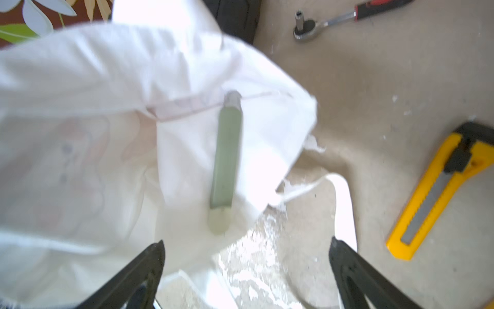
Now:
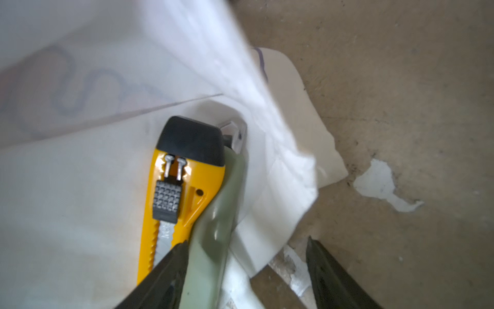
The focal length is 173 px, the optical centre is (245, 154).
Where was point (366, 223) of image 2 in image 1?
[309, 159]
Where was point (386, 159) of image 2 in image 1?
[313, 134]
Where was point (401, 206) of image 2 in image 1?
[320, 150]
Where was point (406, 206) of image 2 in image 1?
[321, 150]
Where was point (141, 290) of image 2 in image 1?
on the gripper
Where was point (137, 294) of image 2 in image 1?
on the gripper
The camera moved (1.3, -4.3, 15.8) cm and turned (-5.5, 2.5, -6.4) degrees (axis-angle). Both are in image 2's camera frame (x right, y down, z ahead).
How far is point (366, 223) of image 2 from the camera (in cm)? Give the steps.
Same point in image 1: (309, 159)
Lens distortion: small
Without the rotation = (309, 159) rotated by (5.5, -2.5, 6.4) degrees = (301, 149)
Shift in y = 149 - 223 = -74 px
Pixels from centre = 149 - 154 = -5 px
Depth = (focal length × move down - pixels from centre × move ahead) / shift = (173 × (-4.3) - (-5) × 15.8) / (-74) = (-743.9 - (-79)) / (-74) = -664.9 / (-74) = 9.0 cm
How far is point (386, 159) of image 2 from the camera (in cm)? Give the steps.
Same point in image 1: (313, 134)
Lens distortion: small
Without the rotation = (313, 134) rotated by (5.5, -2.5, 6.4) degrees = (308, 125)
Shift in x = 308 - 386 = -78 px
Pixels from centre = 308 - 245 = 63 px
Depth = (focal length × move right - pixels from centre × move ahead) / shift = (173 × 1.3 - 63 × 15.8) / (-78) = (224.9 - 995.4) / (-78) = -770.5 / (-78) = 9.9 cm
